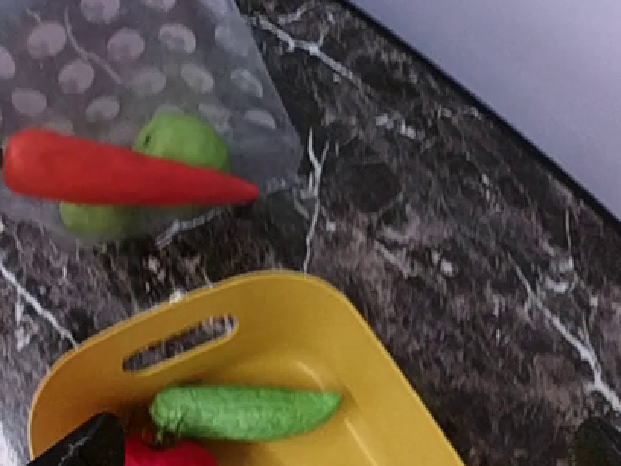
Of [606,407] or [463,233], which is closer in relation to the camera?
[606,407]

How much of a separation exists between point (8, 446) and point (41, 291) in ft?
0.458

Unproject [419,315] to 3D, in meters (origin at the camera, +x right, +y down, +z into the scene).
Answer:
(0.089, 0.069, 0.423)

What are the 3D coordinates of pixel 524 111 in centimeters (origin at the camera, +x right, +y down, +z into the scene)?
(23.5, -13.1, 52.9)

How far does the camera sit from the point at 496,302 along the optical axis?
0.429 m

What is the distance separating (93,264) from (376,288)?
0.249 m

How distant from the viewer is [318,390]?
381mm

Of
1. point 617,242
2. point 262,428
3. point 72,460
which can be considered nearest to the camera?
point 72,460

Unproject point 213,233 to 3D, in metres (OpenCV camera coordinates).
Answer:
(-0.086, 0.001, 0.459)

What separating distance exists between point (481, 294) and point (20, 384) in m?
0.399

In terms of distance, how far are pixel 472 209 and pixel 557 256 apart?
0.094 metres

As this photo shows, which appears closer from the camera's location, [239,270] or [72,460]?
[72,460]

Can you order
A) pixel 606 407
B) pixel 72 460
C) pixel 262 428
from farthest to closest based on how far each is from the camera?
pixel 606 407 → pixel 262 428 → pixel 72 460

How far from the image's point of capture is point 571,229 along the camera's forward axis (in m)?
0.468

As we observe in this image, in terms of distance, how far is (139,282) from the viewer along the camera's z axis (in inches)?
16.97

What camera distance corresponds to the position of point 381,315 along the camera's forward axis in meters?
0.423

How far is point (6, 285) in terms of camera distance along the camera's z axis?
1.386ft

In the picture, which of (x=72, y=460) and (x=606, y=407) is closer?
(x=72, y=460)

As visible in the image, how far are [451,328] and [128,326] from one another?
0.843 ft

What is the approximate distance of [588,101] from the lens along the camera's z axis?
1.485 feet

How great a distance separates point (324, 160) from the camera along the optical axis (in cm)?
50.4

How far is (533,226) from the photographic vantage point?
0.470m

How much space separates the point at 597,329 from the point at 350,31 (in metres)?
0.443
